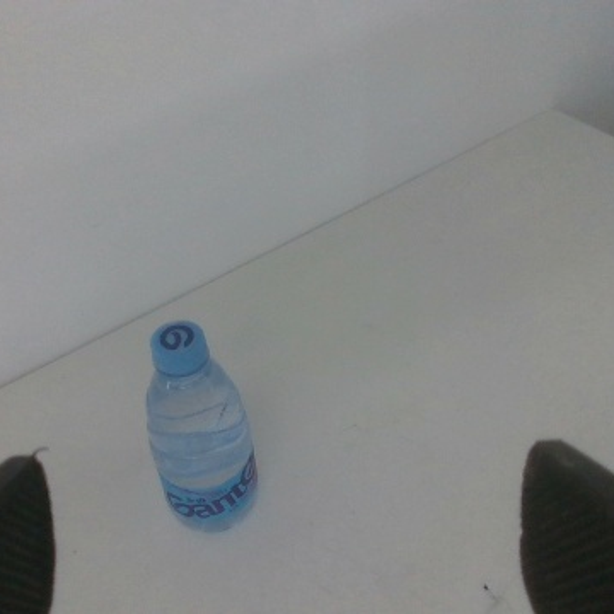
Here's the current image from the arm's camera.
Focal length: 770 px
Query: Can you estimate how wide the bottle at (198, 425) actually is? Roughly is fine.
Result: Close to 6 cm.
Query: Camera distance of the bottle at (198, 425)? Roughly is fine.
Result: It's about 45 cm away.
